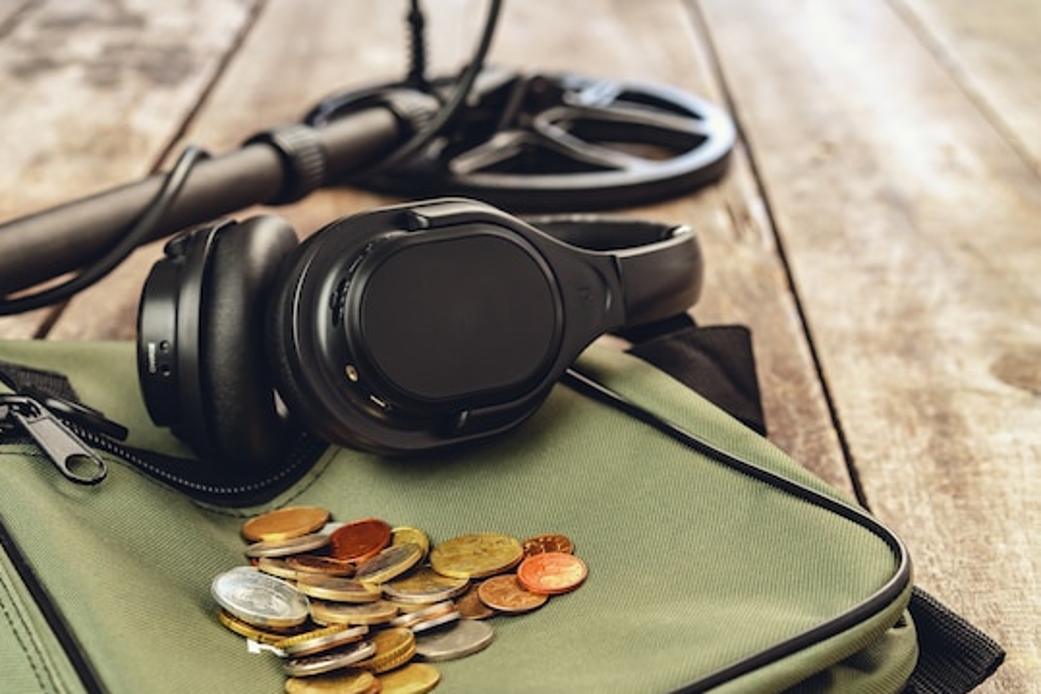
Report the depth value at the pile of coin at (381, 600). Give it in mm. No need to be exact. 630 millimeters.
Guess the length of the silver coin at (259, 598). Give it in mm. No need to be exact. 28 millimeters.
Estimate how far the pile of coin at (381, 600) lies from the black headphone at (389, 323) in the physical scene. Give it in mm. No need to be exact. 84 millimeters.
